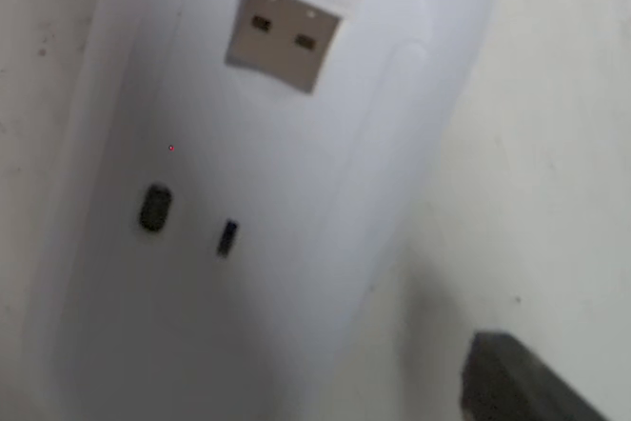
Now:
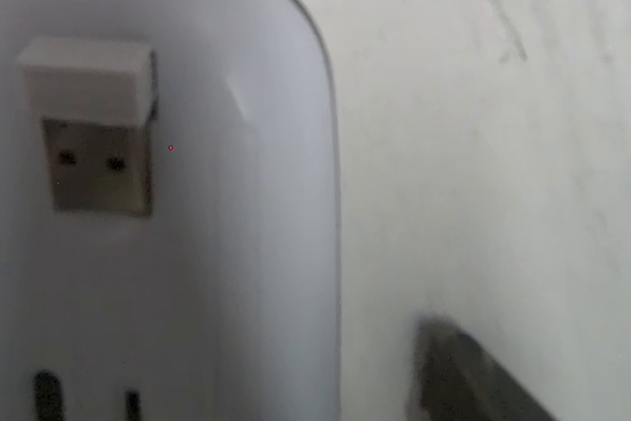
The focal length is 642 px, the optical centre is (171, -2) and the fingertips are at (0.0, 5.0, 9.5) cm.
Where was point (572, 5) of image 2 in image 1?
out of view
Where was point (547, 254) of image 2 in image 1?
[596, 97]
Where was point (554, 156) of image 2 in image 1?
[602, 8]
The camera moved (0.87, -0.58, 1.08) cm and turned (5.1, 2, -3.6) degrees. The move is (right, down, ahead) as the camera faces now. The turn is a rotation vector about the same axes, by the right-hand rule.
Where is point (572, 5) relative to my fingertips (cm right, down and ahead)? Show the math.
In image 1: out of view, so can't triangulate
Depth by eye ≈ 8.1 cm
Right of the camera = (x − centre x) × depth ÷ focal length = (572 − 171) × 8.1 ÷ 642 = 5.1 cm
Down from the camera = (y − centre y) × depth ÷ focal length = (5 − (-2)) × 8.1 ÷ 642 = 0.1 cm
Offset = (right, down, depth) − fingertips = (5.1, 0.1, 8.1) − (0.0, 5.0, 9.5) = (5.1, -4.9, -1.4) cm
If I closed now, would that point be between the fingertips? no
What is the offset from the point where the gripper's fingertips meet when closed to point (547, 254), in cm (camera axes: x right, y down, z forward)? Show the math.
In image 1: (596, 97)
Lens distortion: small, but non-square pixels can throw off triangulation
Depth by eye ≈ 8.8 cm
Right of the camera ≈ 5.2 cm
Down from the camera ≈ 3.3 cm
Offset = (right, down, depth) − fingertips = (5.2, 3.3, 8.8) − (0.0, 5.0, 9.5) = (5.2, -1.7, -0.7) cm
If I closed now, would that point be between the fingertips? no
